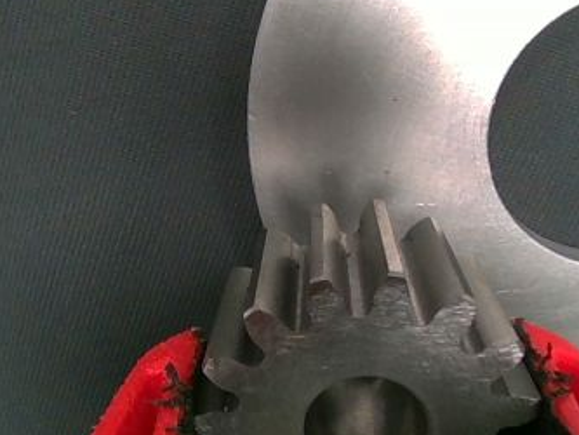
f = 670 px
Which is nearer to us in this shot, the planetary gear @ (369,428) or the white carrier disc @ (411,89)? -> The planetary gear
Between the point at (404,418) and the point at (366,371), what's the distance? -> 1.2 cm
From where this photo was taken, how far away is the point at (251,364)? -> 7.9 cm
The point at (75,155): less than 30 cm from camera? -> Yep
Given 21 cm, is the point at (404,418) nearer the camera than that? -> Yep
